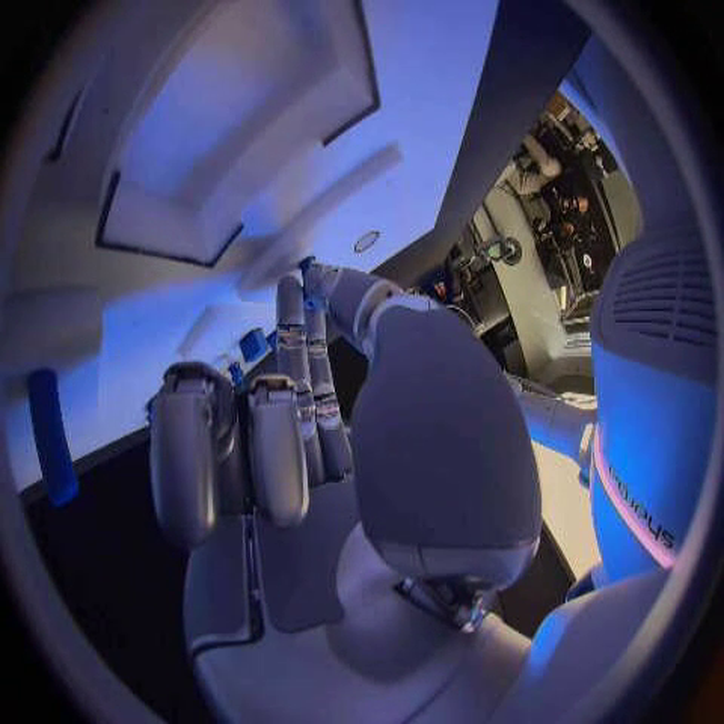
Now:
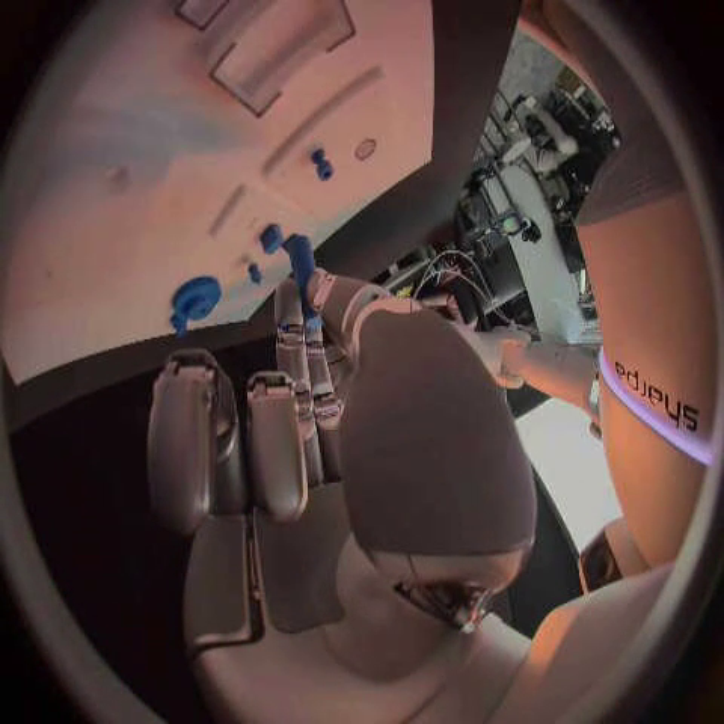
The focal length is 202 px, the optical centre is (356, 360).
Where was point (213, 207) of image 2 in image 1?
[180, 338]
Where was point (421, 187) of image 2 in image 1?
[418, 251]
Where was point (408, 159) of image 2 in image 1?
[410, 235]
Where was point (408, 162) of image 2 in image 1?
[409, 237]
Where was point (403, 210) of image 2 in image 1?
[397, 272]
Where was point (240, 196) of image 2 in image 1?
[212, 321]
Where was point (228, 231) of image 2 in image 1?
[203, 349]
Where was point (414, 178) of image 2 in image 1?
[412, 247]
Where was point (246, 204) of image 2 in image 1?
[220, 324]
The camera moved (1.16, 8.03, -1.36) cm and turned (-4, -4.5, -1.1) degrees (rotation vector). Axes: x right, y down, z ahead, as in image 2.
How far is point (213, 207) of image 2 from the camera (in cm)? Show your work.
Match in image 1: (180, 338)
Lens distortion: too large to triangulate
Depth by eye ~ 12.3 cm
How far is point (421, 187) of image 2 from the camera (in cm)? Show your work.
Match in image 1: (418, 251)
Lens distortion: too large to triangulate
Depth by eye ~ 28.4 cm
